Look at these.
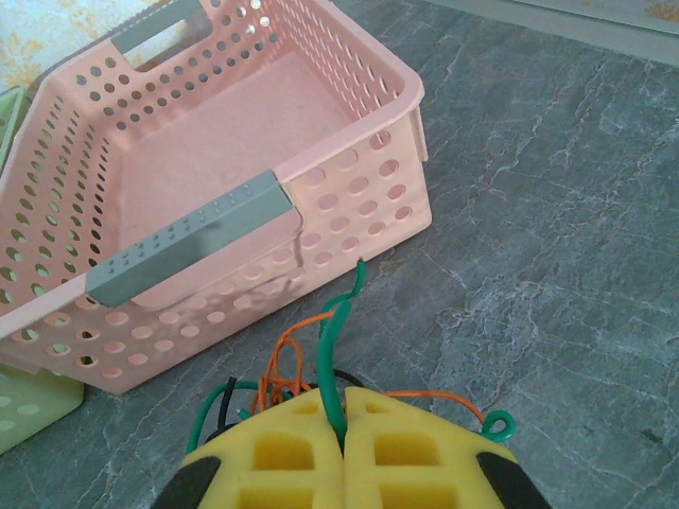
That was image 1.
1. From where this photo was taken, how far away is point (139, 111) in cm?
38.2 cm
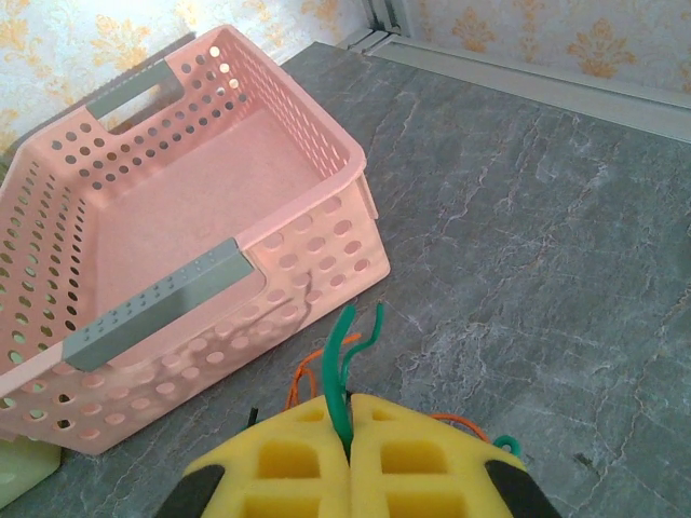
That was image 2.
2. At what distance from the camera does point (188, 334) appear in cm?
20.1 cm
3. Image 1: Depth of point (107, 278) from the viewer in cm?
14.6 cm
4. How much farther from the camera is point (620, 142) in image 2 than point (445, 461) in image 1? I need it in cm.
17.9 cm
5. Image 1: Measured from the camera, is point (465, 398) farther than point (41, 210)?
No
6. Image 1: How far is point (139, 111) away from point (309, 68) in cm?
16.4 cm
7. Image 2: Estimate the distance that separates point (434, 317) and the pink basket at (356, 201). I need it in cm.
7.2 cm
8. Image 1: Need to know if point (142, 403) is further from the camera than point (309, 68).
No
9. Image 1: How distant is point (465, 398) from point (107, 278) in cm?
14.1 cm
